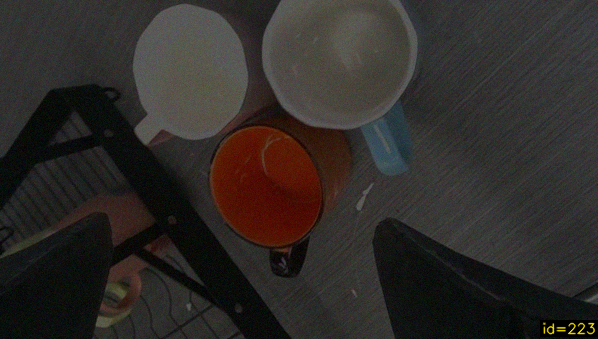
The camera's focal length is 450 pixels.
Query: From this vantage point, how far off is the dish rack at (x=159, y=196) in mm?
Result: 384 millimetres, roughly.
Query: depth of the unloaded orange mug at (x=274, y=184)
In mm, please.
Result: 389 millimetres from the camera.
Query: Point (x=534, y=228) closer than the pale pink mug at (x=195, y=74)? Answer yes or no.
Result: No.
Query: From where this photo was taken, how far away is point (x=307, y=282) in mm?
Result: Close to 414 millimetres.
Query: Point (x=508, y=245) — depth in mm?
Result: Maybe 347 millimetres.
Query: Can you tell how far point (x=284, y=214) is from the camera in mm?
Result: I'd say 358 millimetres.
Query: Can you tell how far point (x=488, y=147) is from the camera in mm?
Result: Somewhere near 334 millimetres.
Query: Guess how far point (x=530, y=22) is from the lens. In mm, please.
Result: It's about 305 millimetres away.
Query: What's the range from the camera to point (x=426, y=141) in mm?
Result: Looks like 347 millimetres.
